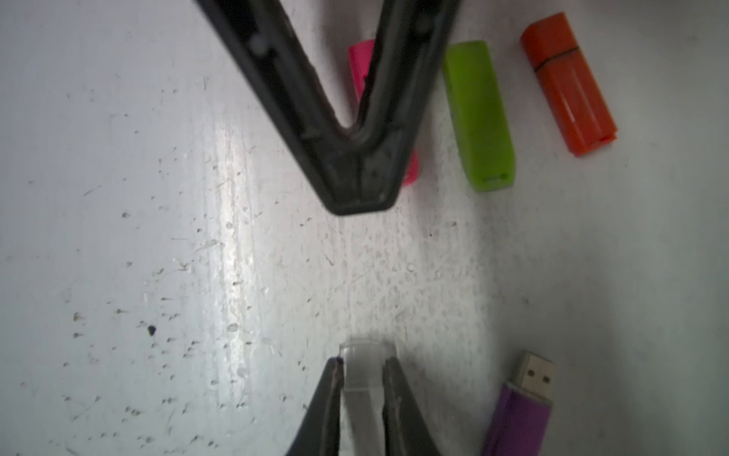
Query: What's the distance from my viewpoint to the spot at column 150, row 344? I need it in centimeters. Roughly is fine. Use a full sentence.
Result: Looking through the camera, the spot at column 150, row 344 is about 10 centimeters away.
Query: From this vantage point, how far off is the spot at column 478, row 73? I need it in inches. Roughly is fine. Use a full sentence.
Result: Seen from the camera, the spot at column 478, row 73 lies at a depth of 4 inches.
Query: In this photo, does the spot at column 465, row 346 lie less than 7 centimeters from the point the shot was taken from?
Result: No.
